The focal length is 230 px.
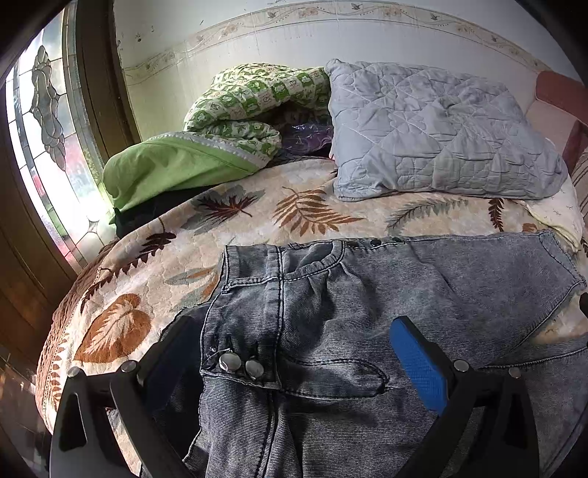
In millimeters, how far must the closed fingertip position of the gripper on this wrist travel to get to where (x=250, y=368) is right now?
65

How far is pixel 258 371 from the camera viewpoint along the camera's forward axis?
0.505 ft

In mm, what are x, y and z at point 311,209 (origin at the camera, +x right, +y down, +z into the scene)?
(31, -76, 385)

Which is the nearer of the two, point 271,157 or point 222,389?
point 222,389

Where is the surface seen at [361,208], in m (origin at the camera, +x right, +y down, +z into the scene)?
(0.121, -0.080, 0.383)

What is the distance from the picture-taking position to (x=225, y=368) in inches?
5.55

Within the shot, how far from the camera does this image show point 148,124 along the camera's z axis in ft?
2.564

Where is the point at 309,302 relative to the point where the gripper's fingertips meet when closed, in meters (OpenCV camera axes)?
(0.016, 0.011, 0.075)

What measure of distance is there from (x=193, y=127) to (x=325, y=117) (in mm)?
373

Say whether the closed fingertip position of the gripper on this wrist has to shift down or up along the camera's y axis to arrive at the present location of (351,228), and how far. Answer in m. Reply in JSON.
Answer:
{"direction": "up", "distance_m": 0.073}

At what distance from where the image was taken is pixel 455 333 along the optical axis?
0.156 meters

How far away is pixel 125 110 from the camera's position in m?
0.634

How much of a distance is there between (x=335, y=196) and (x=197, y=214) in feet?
0.901

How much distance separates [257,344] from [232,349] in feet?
0.065

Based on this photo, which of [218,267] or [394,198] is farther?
[394,198]

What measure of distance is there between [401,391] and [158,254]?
15.96 inches

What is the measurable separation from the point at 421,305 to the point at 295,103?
0.608 metres

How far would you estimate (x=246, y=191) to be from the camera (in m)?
0.466

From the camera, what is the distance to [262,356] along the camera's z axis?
16.4 cm

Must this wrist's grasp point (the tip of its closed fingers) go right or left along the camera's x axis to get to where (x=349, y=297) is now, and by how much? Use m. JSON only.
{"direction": "right", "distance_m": 0.055}

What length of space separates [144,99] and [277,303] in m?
1.161

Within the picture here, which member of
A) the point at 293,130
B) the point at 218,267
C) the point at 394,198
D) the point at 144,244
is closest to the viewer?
the point at 218,267

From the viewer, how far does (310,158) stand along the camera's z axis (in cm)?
52.6

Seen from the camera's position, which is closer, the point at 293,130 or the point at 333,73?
the point at 333,73

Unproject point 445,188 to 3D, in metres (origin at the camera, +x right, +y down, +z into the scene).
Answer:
(0.308, -0.131, 0.367)

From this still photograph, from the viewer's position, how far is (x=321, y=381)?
0.158 m

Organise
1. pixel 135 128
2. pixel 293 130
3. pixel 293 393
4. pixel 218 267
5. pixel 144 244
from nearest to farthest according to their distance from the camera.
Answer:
pixel 293 393, pixel 218 267, pixel 144 244, pixel 293 130, pixel 135 128
